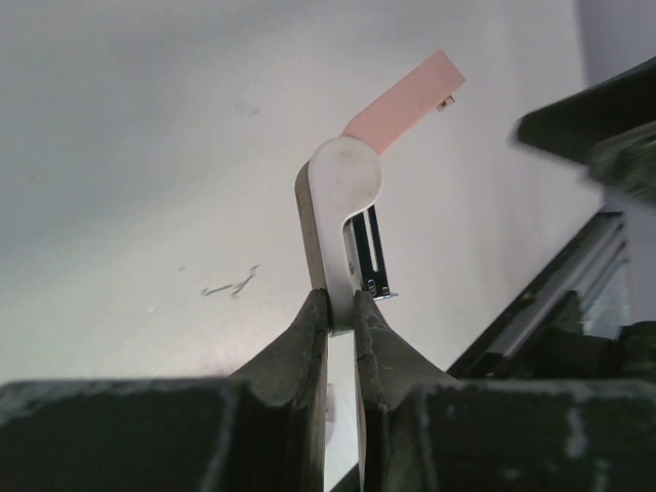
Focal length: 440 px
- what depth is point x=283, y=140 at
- About 256 millimeters from the camera.
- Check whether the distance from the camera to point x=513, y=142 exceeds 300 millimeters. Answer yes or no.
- Yes.
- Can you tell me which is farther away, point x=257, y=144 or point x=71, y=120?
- Point x=257, y=144, I'd say.
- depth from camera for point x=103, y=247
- Close to 196 millimeters.
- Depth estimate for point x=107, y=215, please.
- Around 197 millimeters.
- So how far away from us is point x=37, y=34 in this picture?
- That's 181 millimeters.
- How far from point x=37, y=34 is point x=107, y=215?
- Approximately 76 millimeters.
